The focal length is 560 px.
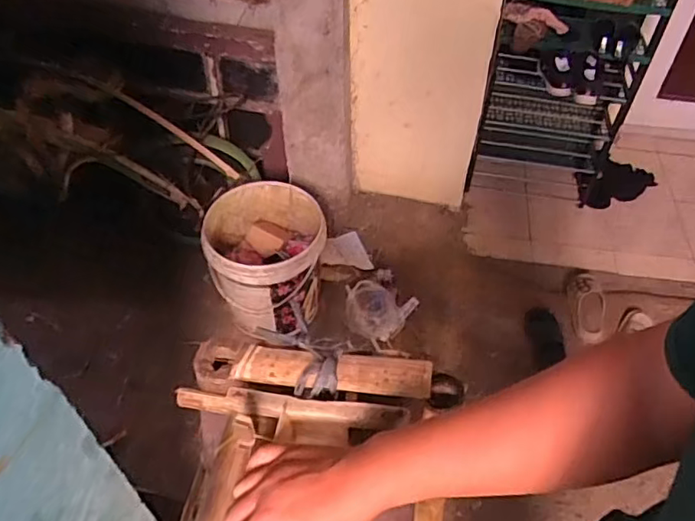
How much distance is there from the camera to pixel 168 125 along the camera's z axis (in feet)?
5.10

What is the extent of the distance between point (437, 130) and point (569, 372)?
1456mm

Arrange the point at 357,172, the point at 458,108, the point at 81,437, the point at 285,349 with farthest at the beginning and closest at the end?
the point at 357,172, the point at 458,108, the point at 81,437, the point at 285,349

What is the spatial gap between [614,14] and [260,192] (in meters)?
1.29

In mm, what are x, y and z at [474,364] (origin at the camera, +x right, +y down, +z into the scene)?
(399, 322, 1762)

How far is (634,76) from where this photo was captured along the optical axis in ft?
6.09

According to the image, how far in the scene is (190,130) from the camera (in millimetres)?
1646

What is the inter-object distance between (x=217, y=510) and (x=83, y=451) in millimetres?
324

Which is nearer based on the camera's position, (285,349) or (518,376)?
(285,349)

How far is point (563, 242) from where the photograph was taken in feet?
6.45

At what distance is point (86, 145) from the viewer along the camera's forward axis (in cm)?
162.3

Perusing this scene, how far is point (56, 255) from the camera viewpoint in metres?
1.79

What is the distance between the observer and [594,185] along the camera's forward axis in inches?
80.88

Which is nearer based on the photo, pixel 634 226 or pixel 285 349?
pixel 285 349

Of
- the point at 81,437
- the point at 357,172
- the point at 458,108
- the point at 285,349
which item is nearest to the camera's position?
the point at 285,349

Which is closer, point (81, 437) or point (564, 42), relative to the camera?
point (81, 437)

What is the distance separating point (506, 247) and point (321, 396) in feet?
4.78

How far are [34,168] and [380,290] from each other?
1052 millimetres

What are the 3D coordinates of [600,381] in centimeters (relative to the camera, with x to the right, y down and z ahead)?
(20.1, 9.6, 43.6)

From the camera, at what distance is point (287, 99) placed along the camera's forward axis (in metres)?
1.54

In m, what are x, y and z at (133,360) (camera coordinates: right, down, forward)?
(-0.593, 0.275, 1.721)

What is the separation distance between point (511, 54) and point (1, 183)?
5.233 feet

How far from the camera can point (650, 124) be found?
2260mm
